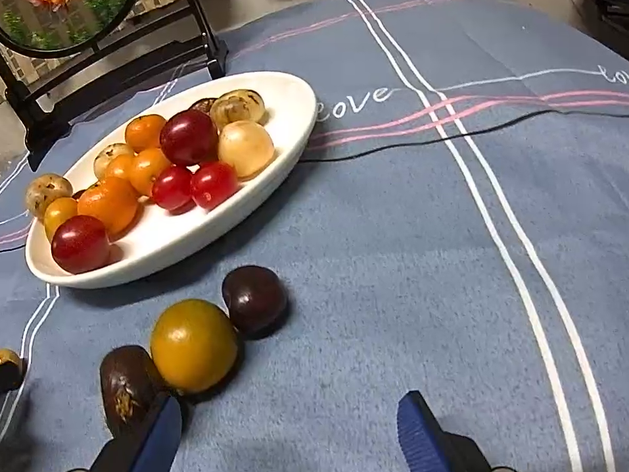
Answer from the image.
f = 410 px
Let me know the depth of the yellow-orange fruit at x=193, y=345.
6.2 inches
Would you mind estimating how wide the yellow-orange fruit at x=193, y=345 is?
1.4 inches
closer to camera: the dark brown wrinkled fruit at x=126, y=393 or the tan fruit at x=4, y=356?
The dark brown wrinkled fruit
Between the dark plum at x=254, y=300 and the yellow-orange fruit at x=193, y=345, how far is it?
1.4 inches
